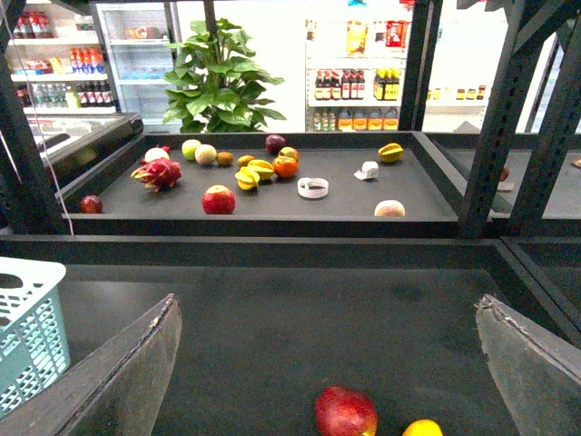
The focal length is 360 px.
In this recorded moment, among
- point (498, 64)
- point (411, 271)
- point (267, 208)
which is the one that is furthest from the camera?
point (267, 208)

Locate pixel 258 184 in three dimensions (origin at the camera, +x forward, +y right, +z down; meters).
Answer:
(1.207, -0.108, -0.124)

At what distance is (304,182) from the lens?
1164 millimetres

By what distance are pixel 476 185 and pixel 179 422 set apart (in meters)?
0.72

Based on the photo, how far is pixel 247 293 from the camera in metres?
0.76

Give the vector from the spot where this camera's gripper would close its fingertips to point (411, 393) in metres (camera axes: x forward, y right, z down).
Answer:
(0.451, 0.178, 0.241)

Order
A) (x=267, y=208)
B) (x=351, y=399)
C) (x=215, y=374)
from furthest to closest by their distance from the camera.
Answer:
1. (x=267, y=208)
2. (x=215, y=374)
3. (x=351, y=399)

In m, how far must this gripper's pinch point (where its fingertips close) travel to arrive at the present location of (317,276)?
0.71

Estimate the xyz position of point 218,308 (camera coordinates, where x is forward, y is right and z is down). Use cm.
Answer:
(72.7, -14.6, 17.3)

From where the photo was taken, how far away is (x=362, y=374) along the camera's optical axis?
1.918 feet

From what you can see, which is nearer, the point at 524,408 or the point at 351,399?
the point at 524,408

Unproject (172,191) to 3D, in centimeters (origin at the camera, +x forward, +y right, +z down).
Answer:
(118.9, -38.8, -10.2)

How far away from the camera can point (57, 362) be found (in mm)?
569

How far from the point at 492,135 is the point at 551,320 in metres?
0.36

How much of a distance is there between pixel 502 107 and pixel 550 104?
4.29 inches

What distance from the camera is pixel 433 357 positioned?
0.61m

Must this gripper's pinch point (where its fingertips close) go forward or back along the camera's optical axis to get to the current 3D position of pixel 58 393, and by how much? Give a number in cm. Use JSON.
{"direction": "back", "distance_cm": 3.5}

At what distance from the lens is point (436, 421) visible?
0.51 m

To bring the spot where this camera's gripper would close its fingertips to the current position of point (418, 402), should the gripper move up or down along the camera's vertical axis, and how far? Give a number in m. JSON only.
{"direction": "down", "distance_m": 0.249}

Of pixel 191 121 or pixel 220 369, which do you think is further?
pixel 191 121

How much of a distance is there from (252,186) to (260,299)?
0.51m

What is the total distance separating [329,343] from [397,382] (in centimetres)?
12.9

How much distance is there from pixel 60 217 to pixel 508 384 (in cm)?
102.6

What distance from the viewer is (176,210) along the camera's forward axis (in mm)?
1078

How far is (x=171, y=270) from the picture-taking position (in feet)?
2.75

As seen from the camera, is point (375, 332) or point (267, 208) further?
point (267, 208)

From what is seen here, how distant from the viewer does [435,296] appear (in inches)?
29.04
